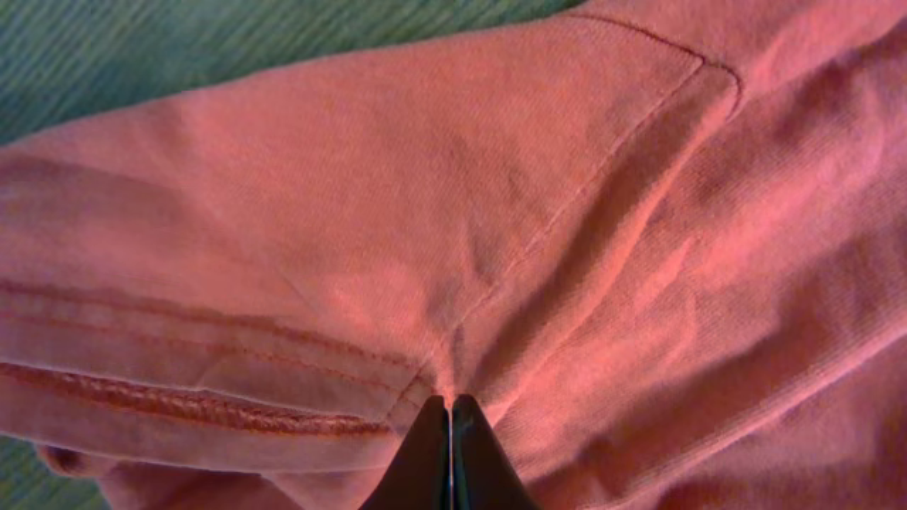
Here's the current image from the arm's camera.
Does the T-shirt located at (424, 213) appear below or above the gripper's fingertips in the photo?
above
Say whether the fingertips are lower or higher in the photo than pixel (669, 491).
higher
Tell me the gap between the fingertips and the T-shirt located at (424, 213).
43 mm
